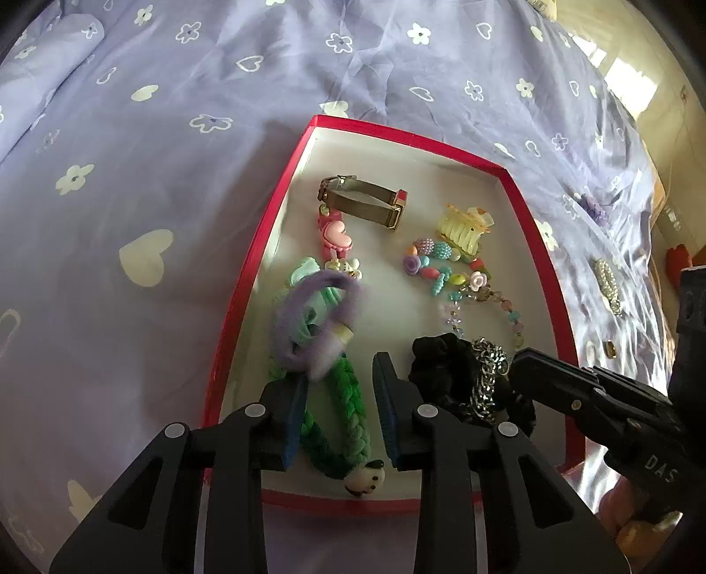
Pixel (279, 450) appears at a camera distance of 66 mm.
The distance separating pixel (125, 365) and pixel (318, 163) is roughly 206 mm.
Between pixel (318, 163) and pixel (218, 315), the greater distance from the camera belongs to pixel (318, 163).
Out of pixel (309, 230) and pixel (125, 365), the one further from the camera is pixel (309, 230).
From the viewpoint of this photo, pixel (129, 320) is 111 mm away.
Pixel (147, 249) lies at roughly 131 mm from the camera.
The direct distance between pixel (129, 320) and pixel (218, 315) works out to 52 mm.
